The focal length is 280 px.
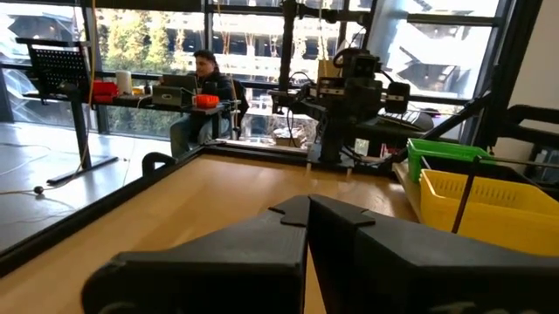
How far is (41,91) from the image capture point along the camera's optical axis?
99.22 inches

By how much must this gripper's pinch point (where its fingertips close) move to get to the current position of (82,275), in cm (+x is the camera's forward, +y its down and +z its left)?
(23.9, 12.5, 25.8)

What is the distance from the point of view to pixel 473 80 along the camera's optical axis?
3.216 meters

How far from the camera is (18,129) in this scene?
14.102ft

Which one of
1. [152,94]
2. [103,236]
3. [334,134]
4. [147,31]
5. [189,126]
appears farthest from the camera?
[147,31]

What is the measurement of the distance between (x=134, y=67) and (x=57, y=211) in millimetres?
2029

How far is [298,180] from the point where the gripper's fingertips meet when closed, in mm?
590

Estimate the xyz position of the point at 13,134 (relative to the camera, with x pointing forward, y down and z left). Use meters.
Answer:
(4.061, -0.360, 3.896)

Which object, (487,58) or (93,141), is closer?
(487,58)

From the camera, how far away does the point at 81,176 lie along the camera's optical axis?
9.864ft

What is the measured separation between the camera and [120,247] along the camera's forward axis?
40.6cm

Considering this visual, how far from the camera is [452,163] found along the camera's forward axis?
54.1 centimetres

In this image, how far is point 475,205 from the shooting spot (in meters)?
0.340

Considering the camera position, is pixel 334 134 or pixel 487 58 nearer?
pixel 334 134

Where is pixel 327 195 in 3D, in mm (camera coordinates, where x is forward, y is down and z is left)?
(627, 80, -102)

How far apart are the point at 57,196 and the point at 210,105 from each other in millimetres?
1660

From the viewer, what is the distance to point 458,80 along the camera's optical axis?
3.245 metres

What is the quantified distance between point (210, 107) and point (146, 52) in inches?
71.46

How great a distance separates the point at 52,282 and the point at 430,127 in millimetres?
1168

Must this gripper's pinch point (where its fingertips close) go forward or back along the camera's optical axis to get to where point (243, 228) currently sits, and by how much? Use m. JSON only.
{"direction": "back", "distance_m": 0.045}

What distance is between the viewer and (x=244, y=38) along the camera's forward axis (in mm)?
3393

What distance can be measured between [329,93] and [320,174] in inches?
9.17

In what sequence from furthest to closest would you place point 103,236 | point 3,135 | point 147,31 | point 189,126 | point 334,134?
point 3,135 > point 147,31 > point 189,126 > point 334,134 > point 103,236

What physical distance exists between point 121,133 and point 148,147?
592 mm

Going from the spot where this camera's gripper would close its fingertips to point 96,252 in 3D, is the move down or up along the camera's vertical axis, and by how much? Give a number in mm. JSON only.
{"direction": "down", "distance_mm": 111}

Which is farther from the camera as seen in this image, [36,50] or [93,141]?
[93,141]

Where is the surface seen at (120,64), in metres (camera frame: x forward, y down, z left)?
(3.578, -1.220, 2.065)
